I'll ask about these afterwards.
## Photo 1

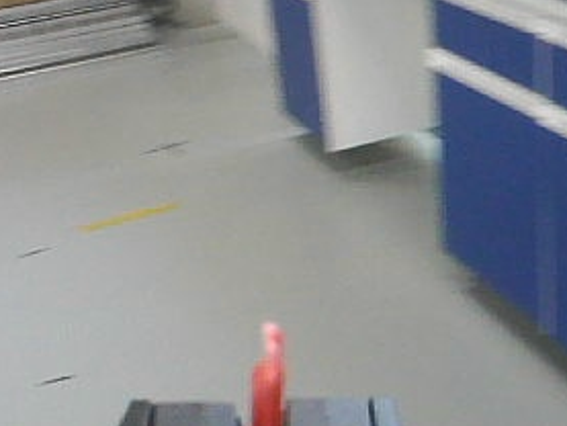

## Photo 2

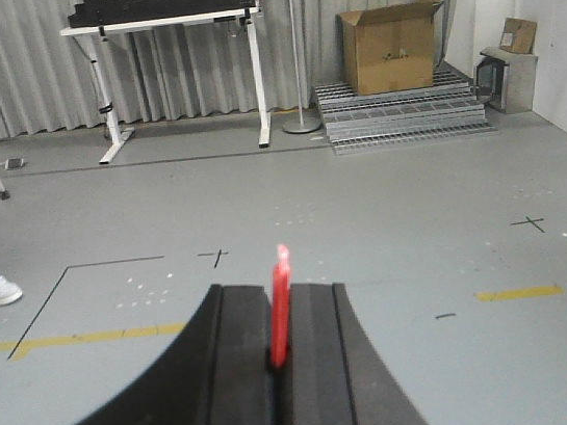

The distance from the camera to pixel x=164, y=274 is seven feet.
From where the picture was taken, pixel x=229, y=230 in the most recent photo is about seven feet away.
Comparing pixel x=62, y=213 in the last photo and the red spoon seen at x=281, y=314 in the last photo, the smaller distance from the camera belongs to the red spoon seen at x=281, y=314 in the last photo.
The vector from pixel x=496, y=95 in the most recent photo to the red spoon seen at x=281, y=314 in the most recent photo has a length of twelve feet.
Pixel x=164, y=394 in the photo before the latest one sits six feet from the camera.
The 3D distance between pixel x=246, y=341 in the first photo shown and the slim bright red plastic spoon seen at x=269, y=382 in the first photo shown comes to six feet.
